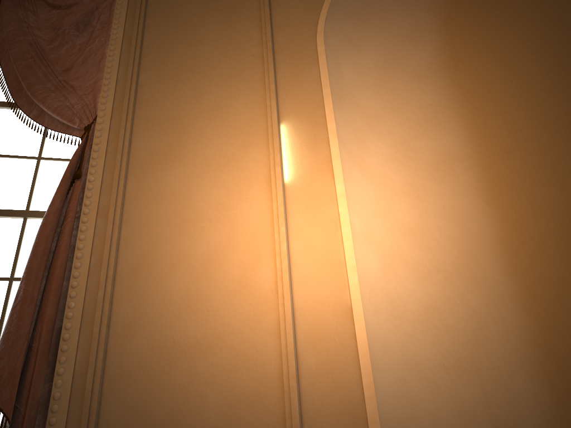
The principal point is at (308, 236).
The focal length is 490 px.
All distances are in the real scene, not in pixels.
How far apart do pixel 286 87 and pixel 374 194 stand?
0.57 metres

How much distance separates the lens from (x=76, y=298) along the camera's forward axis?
5.72 feet

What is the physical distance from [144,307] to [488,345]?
1.14 metres

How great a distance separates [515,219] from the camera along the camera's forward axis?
5.71 ft

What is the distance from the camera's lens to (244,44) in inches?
84.7

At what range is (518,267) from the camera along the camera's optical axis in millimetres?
1667

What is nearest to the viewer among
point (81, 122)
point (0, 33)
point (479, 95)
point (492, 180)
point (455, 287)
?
point (455, 287)

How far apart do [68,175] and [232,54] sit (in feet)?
2.79

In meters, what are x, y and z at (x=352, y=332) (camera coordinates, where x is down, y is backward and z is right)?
(0.27, -1.39, 0.12)

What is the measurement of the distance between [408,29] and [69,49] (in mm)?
1648

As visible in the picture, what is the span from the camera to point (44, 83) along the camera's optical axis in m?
2.31

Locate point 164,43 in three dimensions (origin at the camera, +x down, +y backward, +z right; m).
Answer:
(-0.91, -2.33, -0.68)

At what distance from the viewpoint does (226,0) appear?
2345mm

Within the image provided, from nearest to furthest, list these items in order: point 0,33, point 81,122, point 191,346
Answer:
point 191,346 → point 81,122 → point 0,33

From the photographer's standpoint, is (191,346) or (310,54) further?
(310,54)

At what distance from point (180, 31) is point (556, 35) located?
5.31 feet

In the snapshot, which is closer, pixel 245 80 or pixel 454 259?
pixel 454 259

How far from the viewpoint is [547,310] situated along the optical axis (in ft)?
5.16

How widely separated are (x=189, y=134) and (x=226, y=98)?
21cm

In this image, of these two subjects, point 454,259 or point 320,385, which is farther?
point 454,259

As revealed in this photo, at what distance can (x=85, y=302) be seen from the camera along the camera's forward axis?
1737 millimetres

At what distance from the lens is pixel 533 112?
1.83 meters

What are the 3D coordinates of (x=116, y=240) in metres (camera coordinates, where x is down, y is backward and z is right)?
(0.01, -1.82, -0.70)
